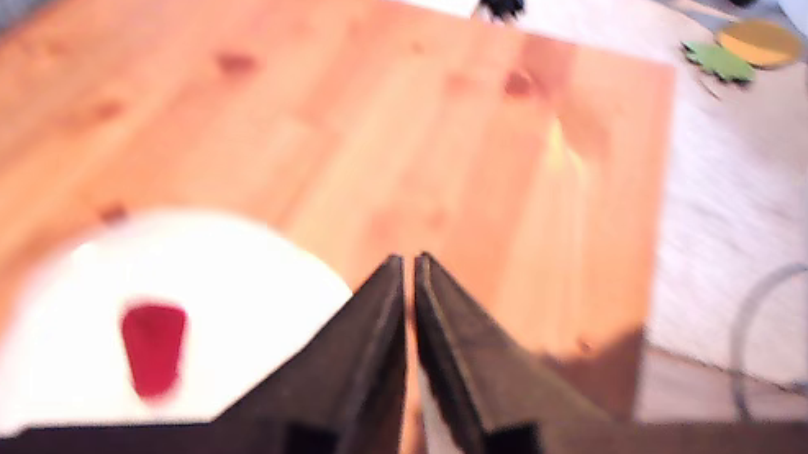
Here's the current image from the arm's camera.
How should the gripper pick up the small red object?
Open the jaws, line them up with its opposite sides, and close gently so it isn't crushed or knocked away.

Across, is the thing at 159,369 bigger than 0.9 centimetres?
yes

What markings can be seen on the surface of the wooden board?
It has dark knots scattered among strips of lighter and darker wood.

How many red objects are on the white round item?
Just one

